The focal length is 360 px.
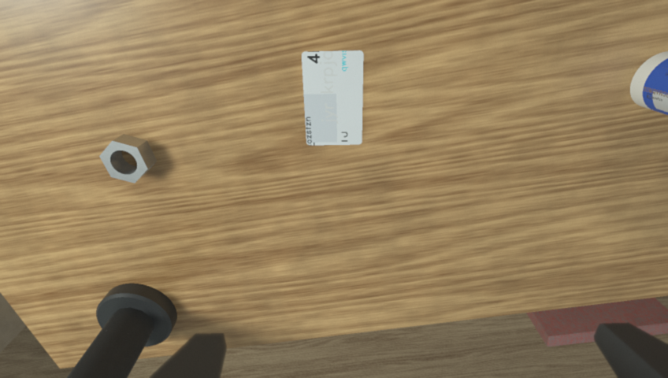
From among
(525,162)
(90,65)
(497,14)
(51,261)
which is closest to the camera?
(497,14)

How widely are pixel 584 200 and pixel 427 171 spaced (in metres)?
0.17

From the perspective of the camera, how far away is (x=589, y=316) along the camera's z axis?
1358 mm

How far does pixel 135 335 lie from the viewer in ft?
1.32

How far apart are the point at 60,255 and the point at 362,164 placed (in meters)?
0.36

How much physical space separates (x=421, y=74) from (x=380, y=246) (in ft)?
0.62

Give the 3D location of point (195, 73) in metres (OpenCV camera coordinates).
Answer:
(-0.124, -0.103, 0.322)

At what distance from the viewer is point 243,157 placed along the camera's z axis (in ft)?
1.18

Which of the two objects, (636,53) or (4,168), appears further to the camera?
(4,168)

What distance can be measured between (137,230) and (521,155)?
0.41 meters

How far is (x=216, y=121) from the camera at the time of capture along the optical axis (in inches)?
13.45

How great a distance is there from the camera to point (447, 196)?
0.38m

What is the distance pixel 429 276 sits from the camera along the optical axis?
0.42m

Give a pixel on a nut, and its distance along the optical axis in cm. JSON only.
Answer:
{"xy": [121, 164], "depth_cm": 35.3}

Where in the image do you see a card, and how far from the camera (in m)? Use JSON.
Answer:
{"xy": [333, 97], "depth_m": 0.330}

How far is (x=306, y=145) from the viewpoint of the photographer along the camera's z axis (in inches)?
13.85

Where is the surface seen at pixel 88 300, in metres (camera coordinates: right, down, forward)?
(-0.305, 0.138, 0.446)

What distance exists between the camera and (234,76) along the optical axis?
1.059 ft

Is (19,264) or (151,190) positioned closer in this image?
(151,190)
